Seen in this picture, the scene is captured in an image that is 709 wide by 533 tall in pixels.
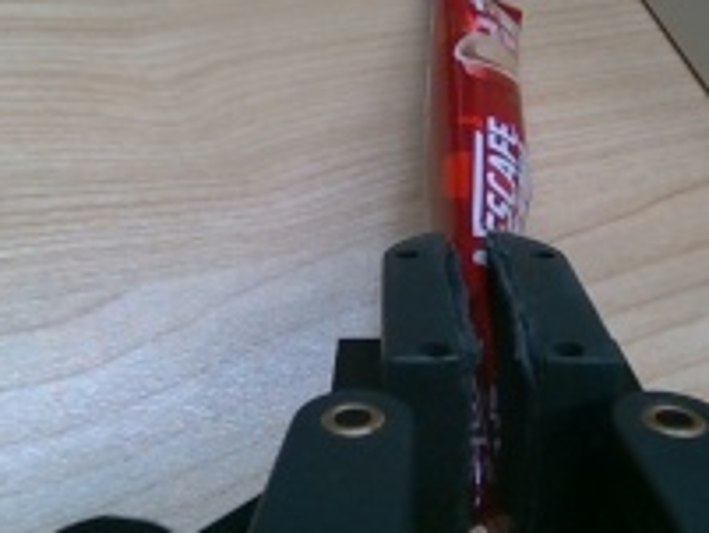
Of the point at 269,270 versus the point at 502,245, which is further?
the point at 269,270

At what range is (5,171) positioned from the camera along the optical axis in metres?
0.145

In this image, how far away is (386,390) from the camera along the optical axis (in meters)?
0.079

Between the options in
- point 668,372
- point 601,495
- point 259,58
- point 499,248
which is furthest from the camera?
point 259,58

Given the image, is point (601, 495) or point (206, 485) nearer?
point (601, 495)

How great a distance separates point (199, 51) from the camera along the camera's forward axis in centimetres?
16.8

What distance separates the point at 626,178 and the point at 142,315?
10.7 centimetres

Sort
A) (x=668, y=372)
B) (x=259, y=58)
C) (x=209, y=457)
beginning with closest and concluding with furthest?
(x=209, y=457)
(x=668, y=372)
(x=259, y=58)

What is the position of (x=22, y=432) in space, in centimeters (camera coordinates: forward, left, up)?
(12.1, 5.1, -2.6)

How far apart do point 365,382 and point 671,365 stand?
8.5 centimetres

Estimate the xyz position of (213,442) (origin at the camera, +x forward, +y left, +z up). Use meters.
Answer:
(0.125, 0.023, -0.028)

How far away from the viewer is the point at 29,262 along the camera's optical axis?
13.6cm

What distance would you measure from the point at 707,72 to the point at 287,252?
11.7cm

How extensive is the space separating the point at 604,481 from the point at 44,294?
0.324ft

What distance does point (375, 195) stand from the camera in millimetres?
155

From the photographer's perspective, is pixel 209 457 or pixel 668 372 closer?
pixel 209 457

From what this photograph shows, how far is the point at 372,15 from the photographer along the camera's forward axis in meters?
0.182

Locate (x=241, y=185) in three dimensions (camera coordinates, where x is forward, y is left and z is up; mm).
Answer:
(152, 22, 16)

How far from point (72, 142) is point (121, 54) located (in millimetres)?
25

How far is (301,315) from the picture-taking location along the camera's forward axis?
0.139m

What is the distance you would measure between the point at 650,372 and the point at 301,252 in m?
0.070

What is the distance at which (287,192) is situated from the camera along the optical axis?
0.152 metres

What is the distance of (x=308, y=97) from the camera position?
0.166m
